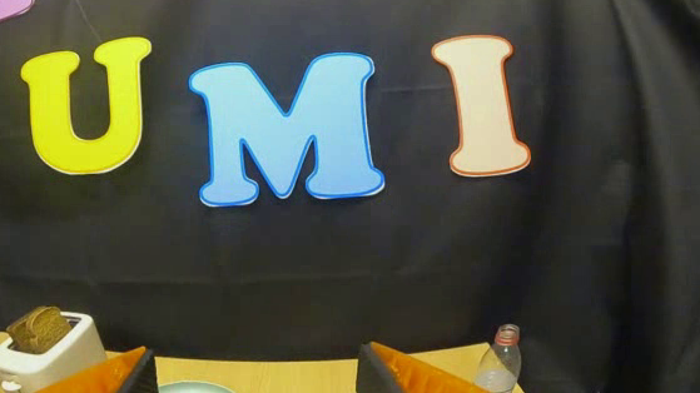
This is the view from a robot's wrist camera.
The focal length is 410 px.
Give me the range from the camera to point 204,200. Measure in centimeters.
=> 70.5cm.
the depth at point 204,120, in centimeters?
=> 69.2cm.
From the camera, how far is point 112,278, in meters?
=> 0.699m.
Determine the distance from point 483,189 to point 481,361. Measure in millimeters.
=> 376mm.
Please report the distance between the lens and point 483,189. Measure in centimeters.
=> 74.9cm.
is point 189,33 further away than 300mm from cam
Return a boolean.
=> True
